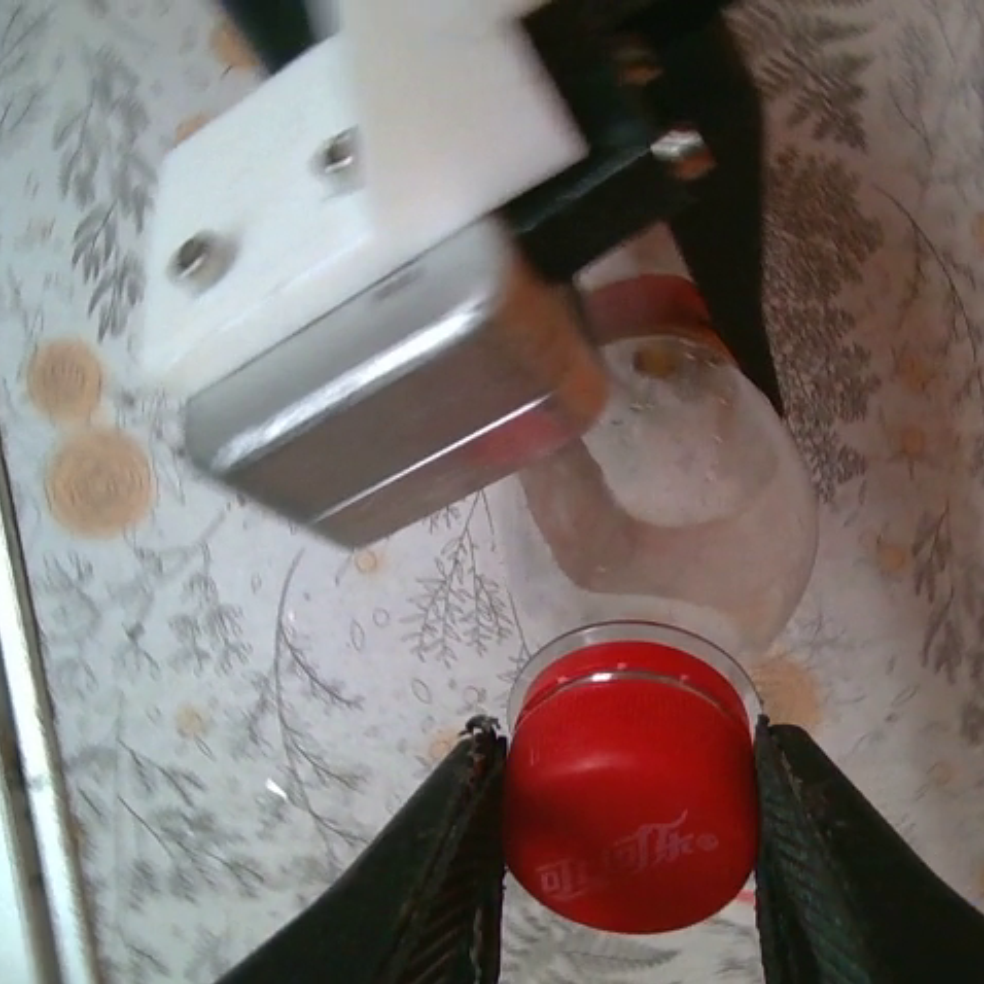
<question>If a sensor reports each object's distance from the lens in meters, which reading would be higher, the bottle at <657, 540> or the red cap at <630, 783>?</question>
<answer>the bottle</answer>
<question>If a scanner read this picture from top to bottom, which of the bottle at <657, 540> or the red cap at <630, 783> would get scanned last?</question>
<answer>the red cap</answer>
